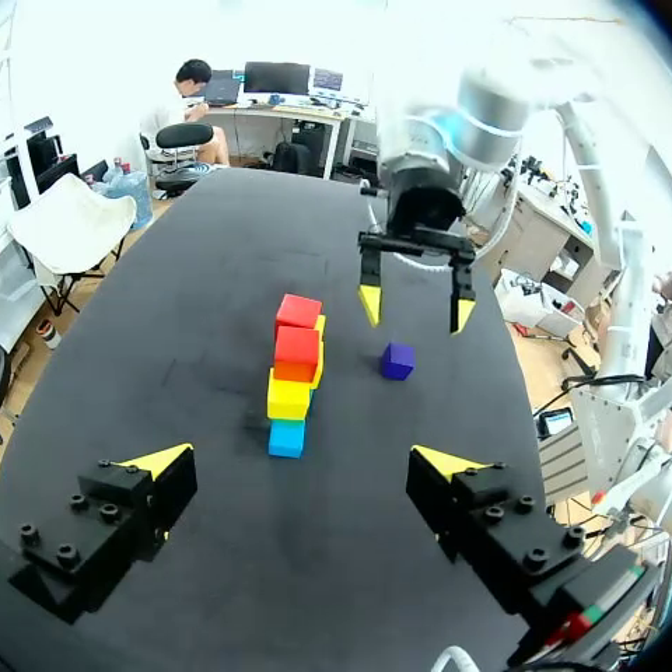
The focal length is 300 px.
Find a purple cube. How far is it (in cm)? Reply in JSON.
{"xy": [396, 363], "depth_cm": 32.3}
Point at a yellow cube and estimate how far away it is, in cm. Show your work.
Position in the image: (289, 398)
Endpoints: (267, 393), (310, 398)
Apparent size = √((310 − 267)² + (398 − 393)²) = 43 px
True size ≈ 3.2 cm
Distance = focal length × true size / apparent size = 300 × 3.2 / 43 = 22.3 cm
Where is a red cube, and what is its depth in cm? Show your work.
Position in the image: (297, 343)
Endpoints: (293, 379), (299, 328)
Apparent size = √((299 − 293)² + (379 − 328)²) = 51 px
True size ≈ 3.8 cm
Distance = focal length × true size / apparent size = 300 × 3.8 / 51 = 22.4 cm
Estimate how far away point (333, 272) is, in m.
0.454
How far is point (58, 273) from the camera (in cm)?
82.8
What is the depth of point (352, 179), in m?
2.261
